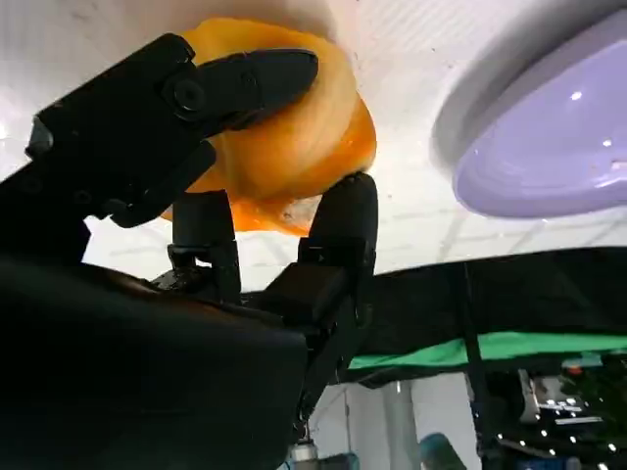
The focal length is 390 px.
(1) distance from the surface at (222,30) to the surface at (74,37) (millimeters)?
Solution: ~58mm
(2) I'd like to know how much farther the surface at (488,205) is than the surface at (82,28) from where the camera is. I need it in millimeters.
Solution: ~125mm
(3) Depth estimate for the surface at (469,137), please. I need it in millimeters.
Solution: ~194mm
